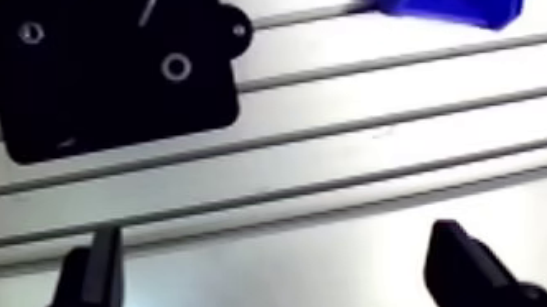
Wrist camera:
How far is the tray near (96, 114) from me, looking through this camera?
50.8 cm
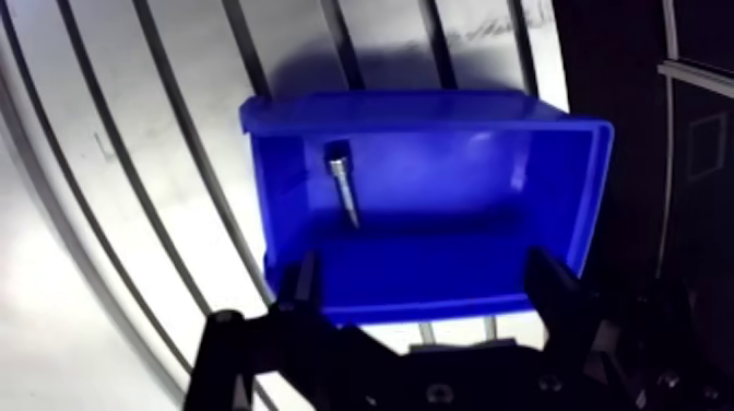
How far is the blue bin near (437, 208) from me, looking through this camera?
25.7 cm
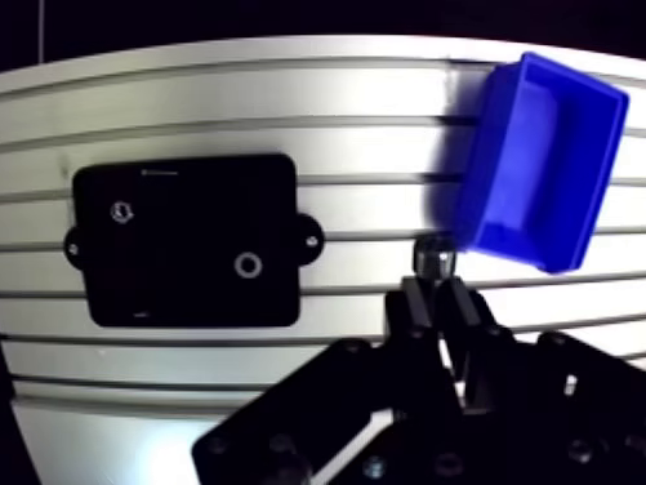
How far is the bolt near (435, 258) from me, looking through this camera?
16.7 cm
